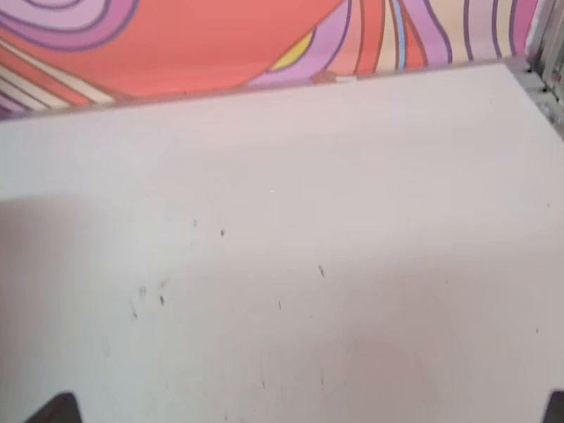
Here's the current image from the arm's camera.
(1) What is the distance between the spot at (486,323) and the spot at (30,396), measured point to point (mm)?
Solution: 245 mm
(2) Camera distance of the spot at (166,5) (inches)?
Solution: 15.6 in
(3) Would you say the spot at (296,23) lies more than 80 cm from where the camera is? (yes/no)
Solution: no
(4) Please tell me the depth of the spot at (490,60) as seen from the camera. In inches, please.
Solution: 17.7 in
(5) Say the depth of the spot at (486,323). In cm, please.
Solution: 26.8 cm
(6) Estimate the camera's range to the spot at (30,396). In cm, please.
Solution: 26.7 cm
